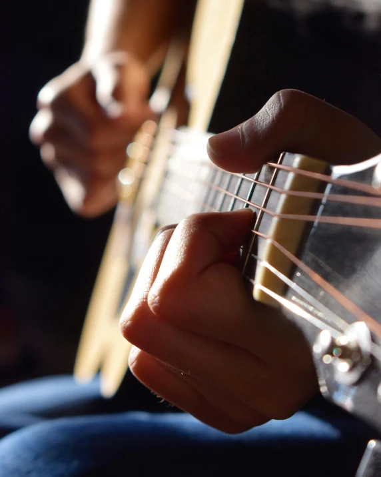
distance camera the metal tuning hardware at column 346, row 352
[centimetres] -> 17.1 centimetres
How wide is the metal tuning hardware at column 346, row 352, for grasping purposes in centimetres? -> 1.5 centimetres
